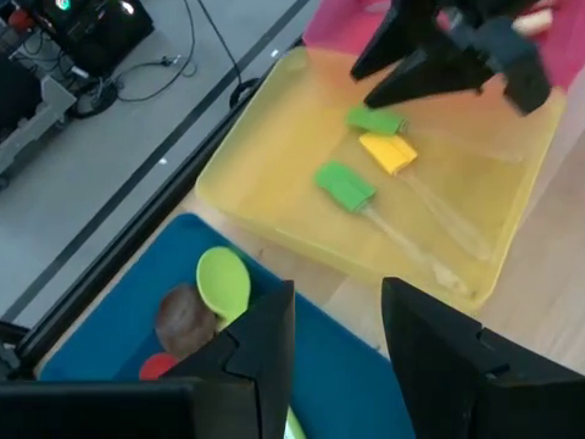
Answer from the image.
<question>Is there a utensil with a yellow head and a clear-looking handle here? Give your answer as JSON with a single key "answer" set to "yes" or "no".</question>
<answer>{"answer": "yes"}</answer>
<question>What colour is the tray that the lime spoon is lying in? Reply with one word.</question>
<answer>Blue</answer>
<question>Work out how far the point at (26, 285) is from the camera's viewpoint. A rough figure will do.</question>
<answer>173 cm.</answer>
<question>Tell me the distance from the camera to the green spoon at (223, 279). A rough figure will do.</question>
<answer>34 cm.</answer>
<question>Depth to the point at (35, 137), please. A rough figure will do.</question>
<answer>216 cm.</answer>
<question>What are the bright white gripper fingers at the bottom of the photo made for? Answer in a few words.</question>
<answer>Those gripper fingers are black, not white.</answer>
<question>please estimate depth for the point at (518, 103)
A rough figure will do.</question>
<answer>22 cm.</answer>
